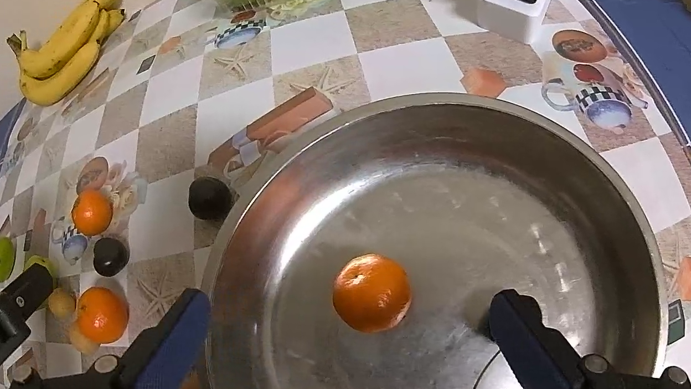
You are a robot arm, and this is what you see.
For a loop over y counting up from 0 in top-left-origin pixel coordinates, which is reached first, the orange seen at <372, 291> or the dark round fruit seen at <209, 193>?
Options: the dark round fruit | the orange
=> the dark round fruit
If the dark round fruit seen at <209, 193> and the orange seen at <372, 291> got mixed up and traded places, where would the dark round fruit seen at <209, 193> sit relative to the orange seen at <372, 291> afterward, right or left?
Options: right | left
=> right
